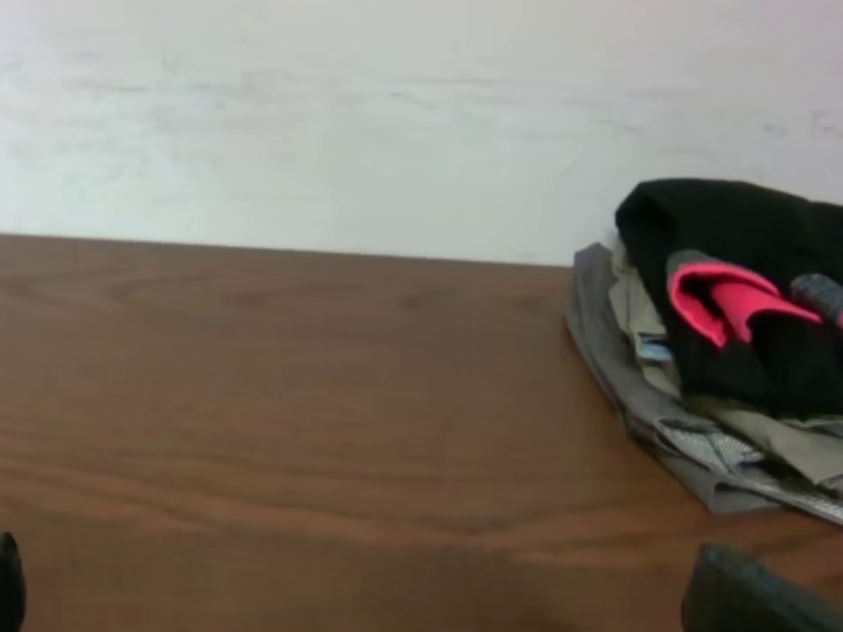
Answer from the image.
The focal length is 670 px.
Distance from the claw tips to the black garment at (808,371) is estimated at 12.1 inches.
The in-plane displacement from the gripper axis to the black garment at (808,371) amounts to 8.4 inches right and 2.7 inches down.
